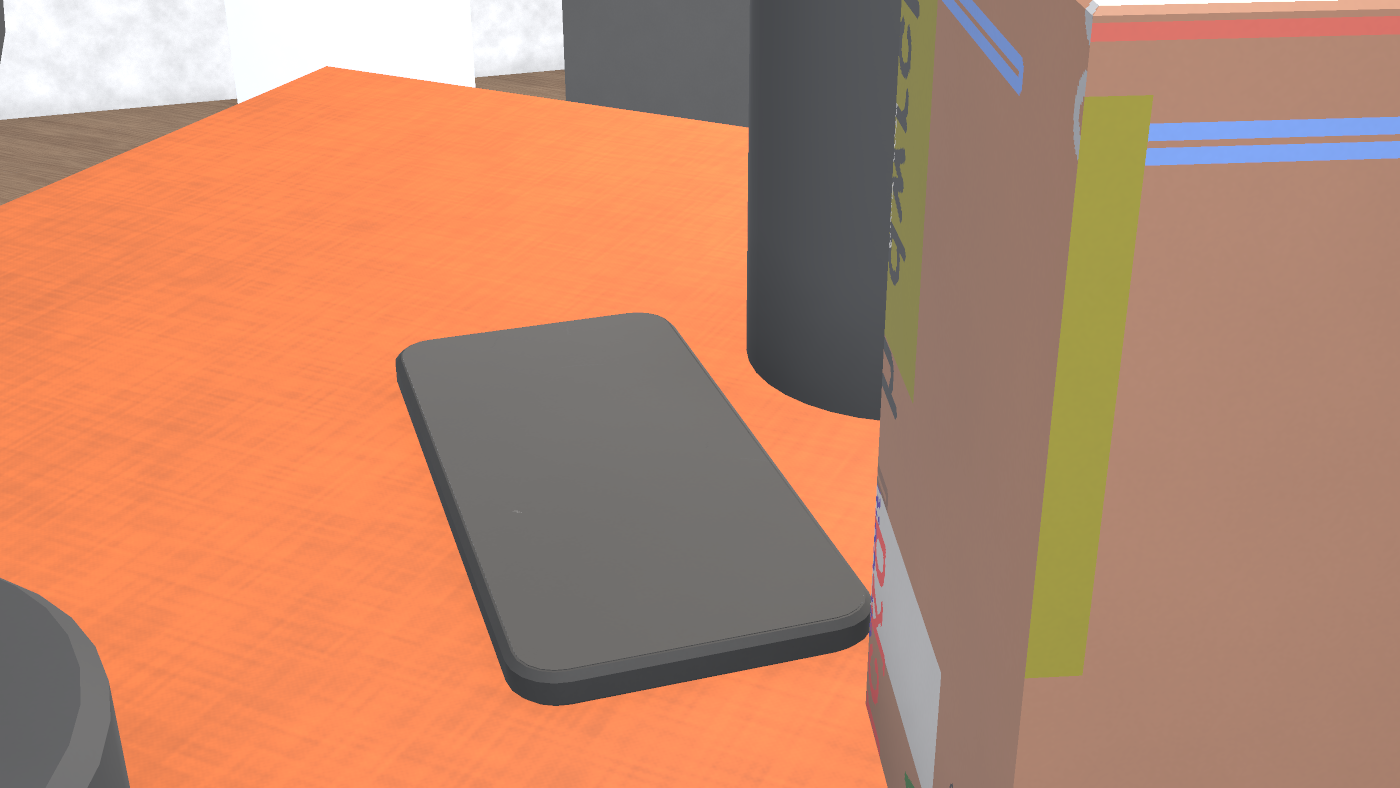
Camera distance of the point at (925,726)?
Approx. 269 millimeters.
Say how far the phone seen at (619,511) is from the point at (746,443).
Approx. 43 millimeters.
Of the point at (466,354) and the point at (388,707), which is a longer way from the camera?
The point at (466,354).
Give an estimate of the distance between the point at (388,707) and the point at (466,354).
Approx. 140 millimeters.
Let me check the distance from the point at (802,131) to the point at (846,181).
Approx. 16 millimeters.
